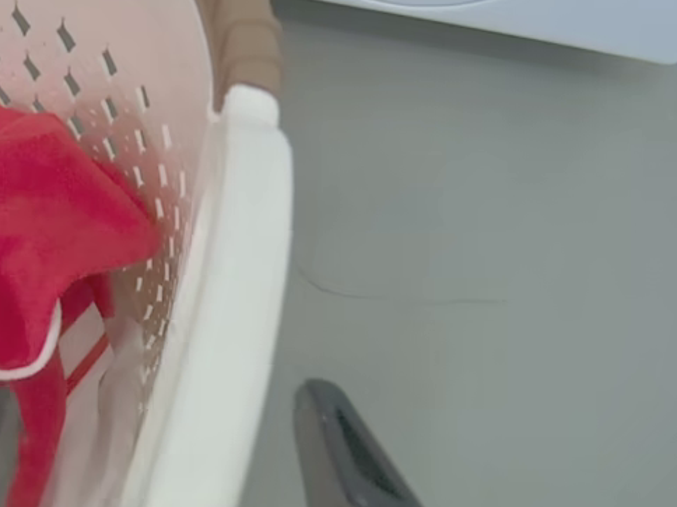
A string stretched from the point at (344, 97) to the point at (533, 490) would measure 16.1 centimeters.
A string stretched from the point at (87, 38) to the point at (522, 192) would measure 19.9 centimeters.
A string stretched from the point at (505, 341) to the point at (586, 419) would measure 3.9 centimeters.
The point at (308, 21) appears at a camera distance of 26.9 centimeters.
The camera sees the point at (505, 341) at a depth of 28.5 centimeters.
